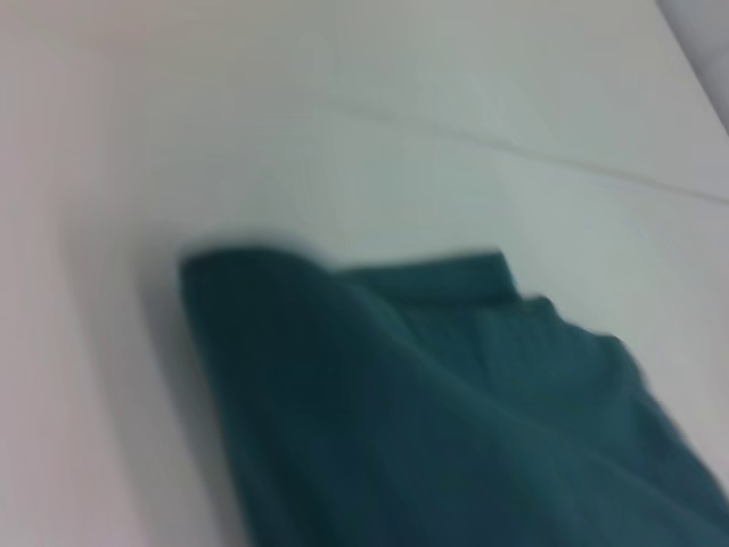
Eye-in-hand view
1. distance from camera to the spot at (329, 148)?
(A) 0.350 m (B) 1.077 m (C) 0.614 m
(A)
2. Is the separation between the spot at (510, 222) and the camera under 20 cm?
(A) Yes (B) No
(B)
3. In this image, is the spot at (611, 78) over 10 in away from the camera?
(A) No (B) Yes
(B)
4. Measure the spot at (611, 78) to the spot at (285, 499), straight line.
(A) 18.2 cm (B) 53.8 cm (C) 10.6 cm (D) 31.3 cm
(B)
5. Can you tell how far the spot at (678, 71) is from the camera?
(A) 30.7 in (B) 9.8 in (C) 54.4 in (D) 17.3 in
(A)
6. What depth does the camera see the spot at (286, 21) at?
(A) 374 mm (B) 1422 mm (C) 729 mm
(A)
